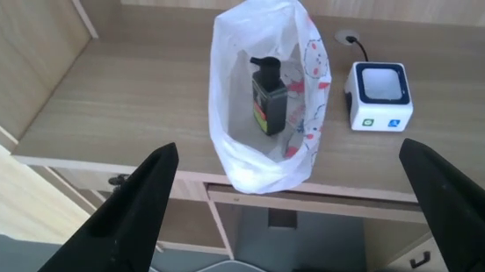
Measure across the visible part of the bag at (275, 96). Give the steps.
True span ≈ 19.3 cm
Edges: (209, 94), (327, 98)
Span in pixels = √((327 − 209)² + (98 − 94)²) = 118 px
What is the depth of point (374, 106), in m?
0.486
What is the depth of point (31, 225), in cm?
92.5
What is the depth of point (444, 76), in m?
0.608
